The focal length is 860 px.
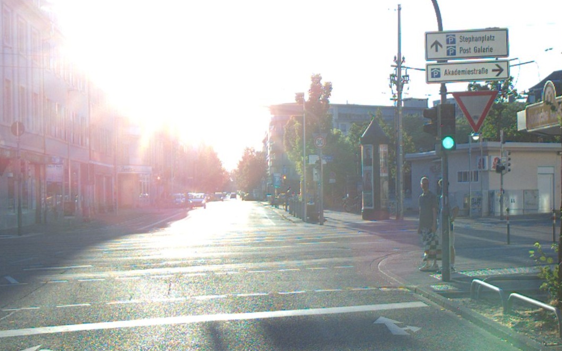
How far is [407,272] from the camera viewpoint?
17265 mm

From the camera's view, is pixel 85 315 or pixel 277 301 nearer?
pixel 85 315

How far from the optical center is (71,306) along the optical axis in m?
12.4

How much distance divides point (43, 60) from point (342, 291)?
40.6 m

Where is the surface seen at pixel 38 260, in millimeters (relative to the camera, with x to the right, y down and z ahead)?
(-5928, 1979, 21494)

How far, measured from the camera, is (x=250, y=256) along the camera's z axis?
21788 millimetres

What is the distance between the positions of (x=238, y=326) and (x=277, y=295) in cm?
318

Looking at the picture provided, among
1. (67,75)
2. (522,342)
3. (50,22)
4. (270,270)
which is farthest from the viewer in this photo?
(67,75)

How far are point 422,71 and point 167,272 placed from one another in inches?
251

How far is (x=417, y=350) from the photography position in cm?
864

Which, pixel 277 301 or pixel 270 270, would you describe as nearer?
pixel 277 301

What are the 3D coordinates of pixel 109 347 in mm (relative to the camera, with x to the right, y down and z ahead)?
(-1740, 1668, 8868)

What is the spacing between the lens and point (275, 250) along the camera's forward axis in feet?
77.3

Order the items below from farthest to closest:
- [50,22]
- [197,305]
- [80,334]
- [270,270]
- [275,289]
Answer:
[50,22]
[270,270]
[275,289]
[197,305]
[80,334]

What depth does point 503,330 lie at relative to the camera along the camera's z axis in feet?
31.6

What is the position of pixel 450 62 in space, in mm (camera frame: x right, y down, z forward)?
(3069, -1958, 15463)

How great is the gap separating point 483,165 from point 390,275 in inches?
1311

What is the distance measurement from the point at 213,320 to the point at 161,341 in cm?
153

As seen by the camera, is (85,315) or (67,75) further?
(67,75)

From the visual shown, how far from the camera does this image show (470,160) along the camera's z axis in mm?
50066

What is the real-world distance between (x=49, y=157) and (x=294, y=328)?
139 feet

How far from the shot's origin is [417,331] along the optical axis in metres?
9.83

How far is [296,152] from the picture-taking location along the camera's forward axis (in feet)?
201
